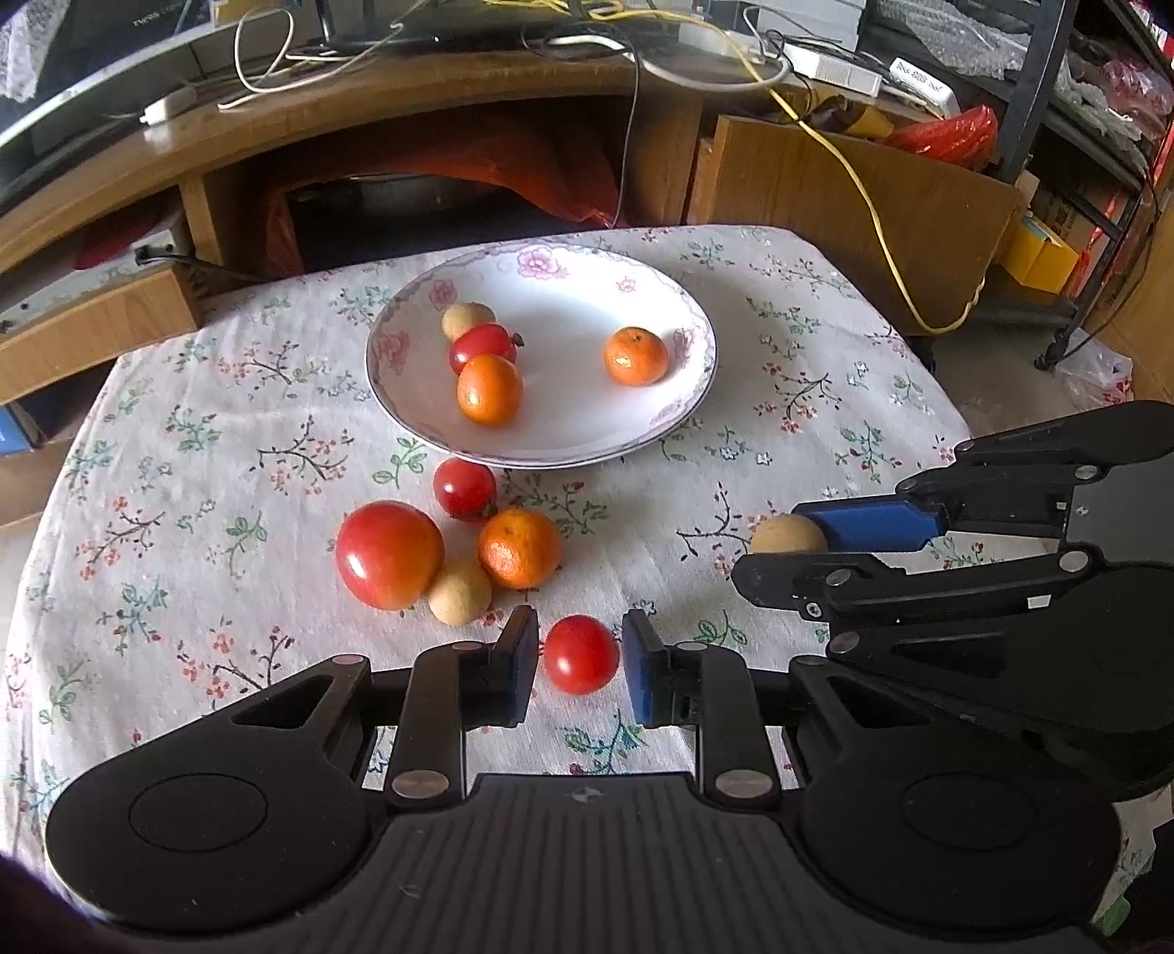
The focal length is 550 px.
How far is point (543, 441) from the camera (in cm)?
26.2
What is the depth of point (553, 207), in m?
0.436
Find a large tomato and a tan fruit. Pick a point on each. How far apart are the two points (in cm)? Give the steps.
Large tomato: pixel (388, 553), depth: about 19.1 cm
Tan fruit: pixel (459, 591), depth: about 20.2 cm
Offset in the image plane: about 2.9 cm
Depth offset = 20.2 - 19.1 = 1.1 cm
Straight-line distance = sqrt(offset in the image plane^2 + depth offset^2) = sqrt(2.9^2 + 1.1^2) = 3.1 cm
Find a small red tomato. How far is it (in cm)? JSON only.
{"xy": [580, 654], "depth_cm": 17.9}
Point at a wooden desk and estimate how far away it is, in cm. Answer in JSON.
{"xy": [412, 102], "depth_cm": 28.4}
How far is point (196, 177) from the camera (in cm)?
26.7
